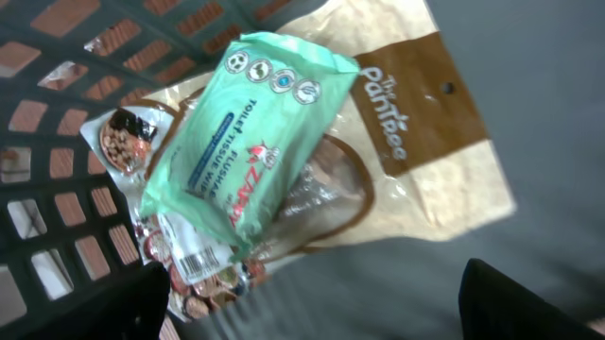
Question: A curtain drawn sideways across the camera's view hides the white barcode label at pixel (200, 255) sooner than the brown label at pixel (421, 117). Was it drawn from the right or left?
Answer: left

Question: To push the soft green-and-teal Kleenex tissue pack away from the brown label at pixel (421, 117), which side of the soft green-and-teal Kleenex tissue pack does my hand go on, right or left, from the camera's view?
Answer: right

